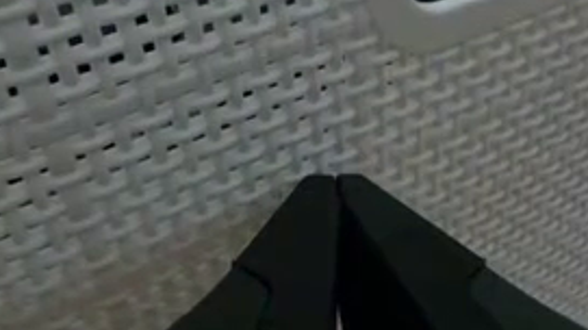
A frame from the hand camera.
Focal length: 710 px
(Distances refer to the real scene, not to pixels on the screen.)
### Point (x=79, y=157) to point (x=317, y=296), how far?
0.040 meters

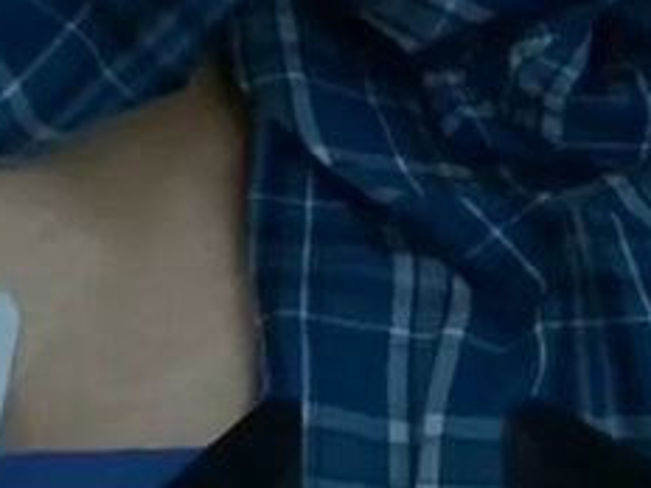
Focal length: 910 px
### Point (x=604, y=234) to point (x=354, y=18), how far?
0.099 meters

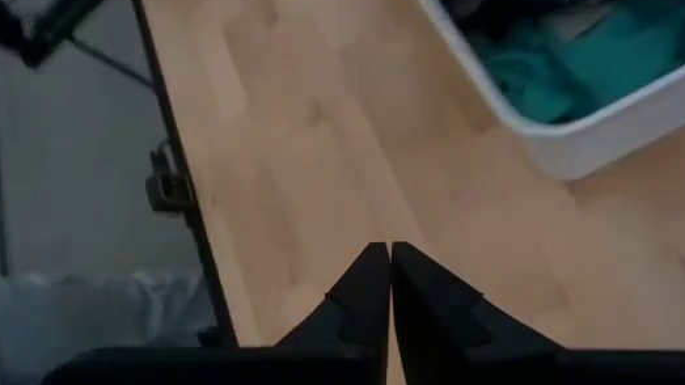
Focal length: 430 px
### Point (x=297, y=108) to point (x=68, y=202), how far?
1.950 meters

